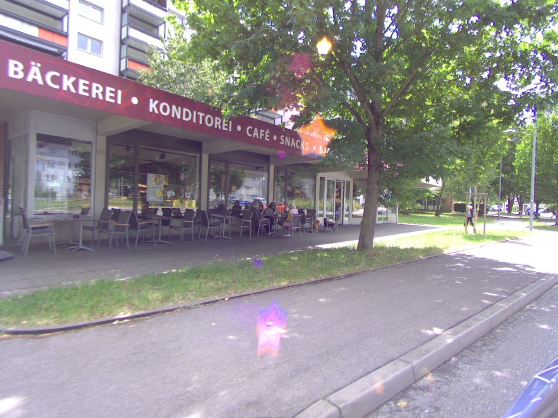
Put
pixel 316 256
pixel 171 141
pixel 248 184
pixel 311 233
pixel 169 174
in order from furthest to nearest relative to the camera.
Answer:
pixel 248 184 → pixel 169 174 → pixel 311 233 → pixel 171 141 → pixel 316 256

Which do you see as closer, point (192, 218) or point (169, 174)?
point (192, 218)

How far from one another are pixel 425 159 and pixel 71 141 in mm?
9731

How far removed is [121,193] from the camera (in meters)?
14.4

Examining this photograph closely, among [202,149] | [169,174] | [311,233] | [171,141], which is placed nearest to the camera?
[171,141]

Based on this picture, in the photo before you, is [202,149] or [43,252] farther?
[202,149]

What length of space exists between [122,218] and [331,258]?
532 centimetres

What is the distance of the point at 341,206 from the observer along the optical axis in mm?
19772

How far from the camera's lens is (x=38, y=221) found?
7672mm

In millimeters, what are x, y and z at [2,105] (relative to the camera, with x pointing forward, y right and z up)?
(7891, -6500, 2355)

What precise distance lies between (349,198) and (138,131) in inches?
519

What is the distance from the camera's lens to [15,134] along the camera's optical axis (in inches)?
412

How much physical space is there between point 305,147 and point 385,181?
390 cm

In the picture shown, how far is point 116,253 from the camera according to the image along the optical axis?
789 centimetres

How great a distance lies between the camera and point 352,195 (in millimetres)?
20475

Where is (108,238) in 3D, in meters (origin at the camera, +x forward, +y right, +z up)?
(9.72, -4.85, -0.80)

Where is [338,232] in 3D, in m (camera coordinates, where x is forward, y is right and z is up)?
(15.35, 2.62, -1.01)

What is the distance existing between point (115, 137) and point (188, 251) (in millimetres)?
3971

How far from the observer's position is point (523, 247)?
11.3m

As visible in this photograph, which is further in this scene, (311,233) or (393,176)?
(311,233)

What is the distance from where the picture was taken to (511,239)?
14.2m

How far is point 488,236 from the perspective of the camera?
14.2 metres

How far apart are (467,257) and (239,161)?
10399mm
